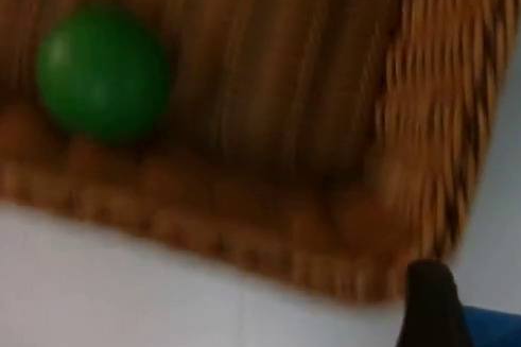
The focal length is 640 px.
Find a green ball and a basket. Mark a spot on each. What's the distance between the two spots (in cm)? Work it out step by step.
Green ball: pixel (102, 70), depth ~ 21.3 cm
Basket: pixel (333, 2), depth ~ 25.4 cm
Gap across the image ~ 8.1 cm
Depth gap = 25.4 - 21.3 = 4.1 cm
Distance = sqrt(gap across the image**2 + depth gap**2) = sqrt(8.1**2 + 4.1**2) = 9.1 cm
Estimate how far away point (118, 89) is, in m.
0.215
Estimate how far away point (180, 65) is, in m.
0.247
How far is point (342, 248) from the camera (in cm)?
21.3
